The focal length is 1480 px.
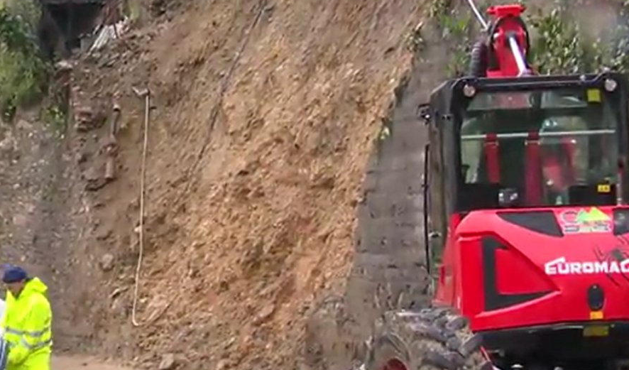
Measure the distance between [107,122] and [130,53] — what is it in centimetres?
117

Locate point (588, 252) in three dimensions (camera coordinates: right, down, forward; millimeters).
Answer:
(1758, 433, 9537)

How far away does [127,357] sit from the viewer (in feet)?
70.8

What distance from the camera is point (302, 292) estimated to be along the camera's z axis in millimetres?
18586

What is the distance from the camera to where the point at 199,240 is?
2128 cm

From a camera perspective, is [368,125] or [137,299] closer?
[368,125]

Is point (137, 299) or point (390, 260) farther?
point (137, 299)

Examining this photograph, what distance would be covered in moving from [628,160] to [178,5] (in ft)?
45.3

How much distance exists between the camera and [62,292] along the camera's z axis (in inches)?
946

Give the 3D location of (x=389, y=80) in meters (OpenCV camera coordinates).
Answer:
(0.89, -1.24, 17.64)

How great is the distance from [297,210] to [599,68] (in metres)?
7.19

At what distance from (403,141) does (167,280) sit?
254 inches

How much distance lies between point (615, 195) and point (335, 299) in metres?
7.10

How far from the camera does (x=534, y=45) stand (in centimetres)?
1384

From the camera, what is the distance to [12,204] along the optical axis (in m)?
25.3

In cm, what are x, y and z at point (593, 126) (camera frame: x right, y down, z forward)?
(197, -41, 1052)

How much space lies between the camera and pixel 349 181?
59.5 feet

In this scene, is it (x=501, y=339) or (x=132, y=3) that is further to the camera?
(x=132, y=3)

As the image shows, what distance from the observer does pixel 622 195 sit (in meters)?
10.5

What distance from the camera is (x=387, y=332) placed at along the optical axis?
992cm

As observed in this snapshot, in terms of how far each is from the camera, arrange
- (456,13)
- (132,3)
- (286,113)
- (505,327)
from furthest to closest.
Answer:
(132,3) > (286,113) > (456,13) > (505,327)

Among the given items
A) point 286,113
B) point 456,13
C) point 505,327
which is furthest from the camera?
point 286,113

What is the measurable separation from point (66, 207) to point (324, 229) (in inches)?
277
